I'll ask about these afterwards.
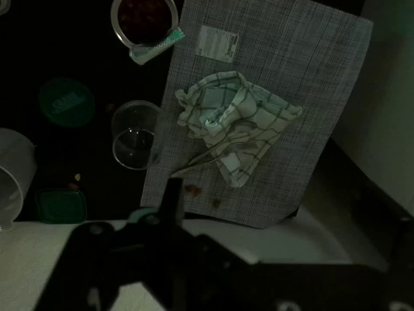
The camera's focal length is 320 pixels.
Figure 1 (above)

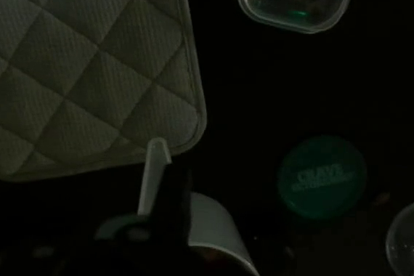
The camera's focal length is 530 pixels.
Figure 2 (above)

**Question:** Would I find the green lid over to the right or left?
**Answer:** right

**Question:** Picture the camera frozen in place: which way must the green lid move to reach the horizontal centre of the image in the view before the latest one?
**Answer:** right

